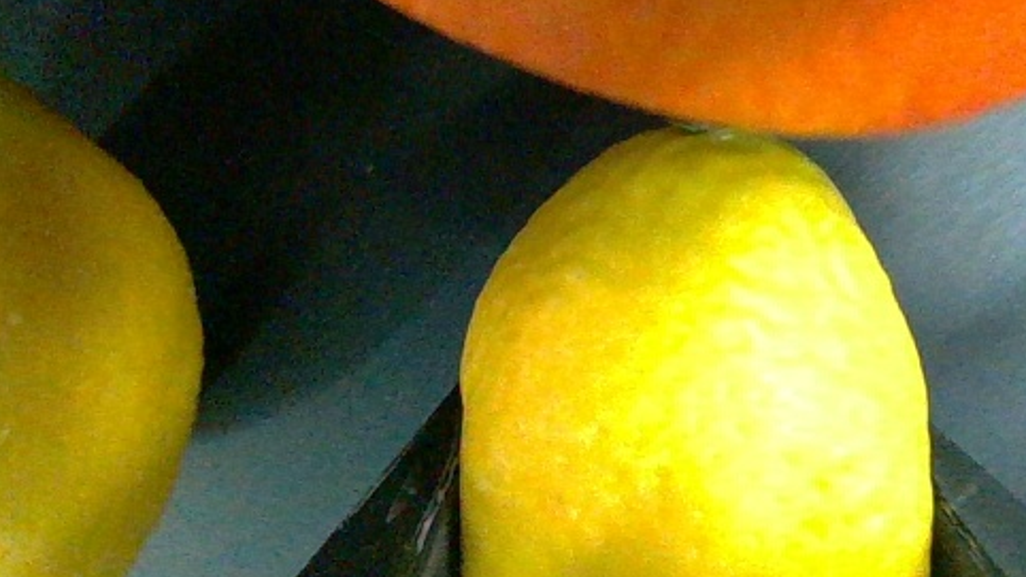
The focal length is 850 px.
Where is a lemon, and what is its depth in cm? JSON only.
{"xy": [694, 431], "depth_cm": 6.6}
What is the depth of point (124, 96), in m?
0.140
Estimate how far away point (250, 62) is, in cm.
13.6
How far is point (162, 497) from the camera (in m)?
0.109
